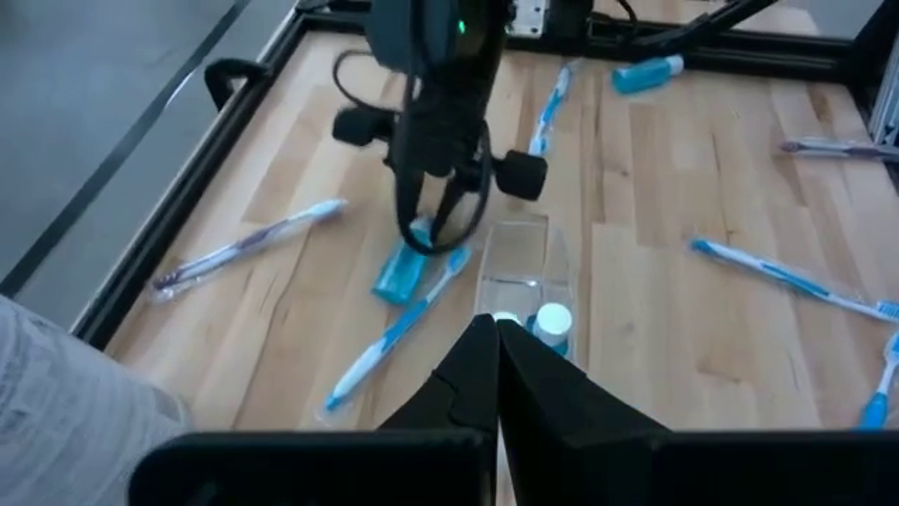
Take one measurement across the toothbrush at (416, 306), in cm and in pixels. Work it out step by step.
True size ≈ 18.2 cm
Opposite edges: (326, 409), (468, 248)
Size in the image = √((468 − 326)² + (409 − 248)²) = 215 px
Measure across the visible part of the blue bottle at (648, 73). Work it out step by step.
True size ≈ 9.5 cm
Opposite edges: (613, 84), (683, 64)
Size in the image = √((683 − 613)² + (84 − 64)²) = 73 px
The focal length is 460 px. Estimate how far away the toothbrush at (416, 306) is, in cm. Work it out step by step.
Distance = focal length × true size / size in the image = 460 × 18.2 / 215 = 38.9 cm
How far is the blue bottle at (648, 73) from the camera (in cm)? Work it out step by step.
Distance = focal length × true size / size in the image = 460 × 9.5 / 73 = 59.9 cm
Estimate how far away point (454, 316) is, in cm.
39.7
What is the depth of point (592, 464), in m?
0.05
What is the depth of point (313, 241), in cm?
44.1
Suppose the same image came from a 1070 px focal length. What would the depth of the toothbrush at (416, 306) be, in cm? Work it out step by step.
Distance = focal length × true size / size in the image = 1070 × 18.2 / 215 = 90.6 cm
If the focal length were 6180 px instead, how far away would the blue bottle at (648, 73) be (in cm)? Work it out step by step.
Distance = focal length × true size / size in the image = 6180 × 9.5 / 73 = 804.2 cm
